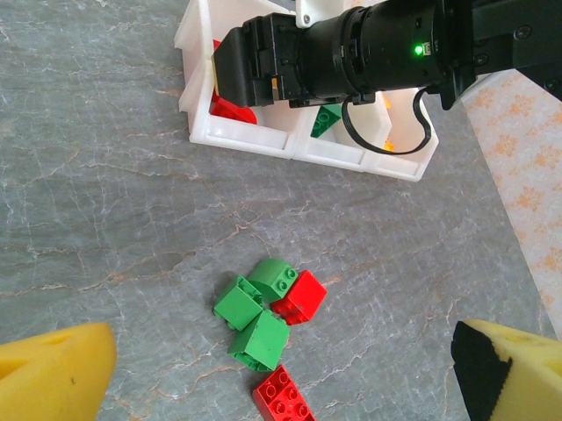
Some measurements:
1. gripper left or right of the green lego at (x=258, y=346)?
Right.
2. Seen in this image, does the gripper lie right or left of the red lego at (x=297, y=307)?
Left.
